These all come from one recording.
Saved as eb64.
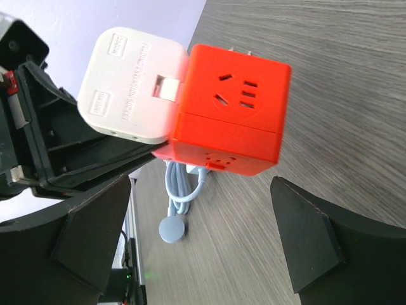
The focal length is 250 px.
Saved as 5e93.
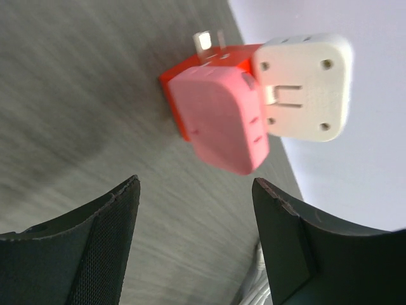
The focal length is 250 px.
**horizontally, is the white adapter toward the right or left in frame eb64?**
Left

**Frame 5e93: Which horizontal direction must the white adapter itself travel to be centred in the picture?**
Left

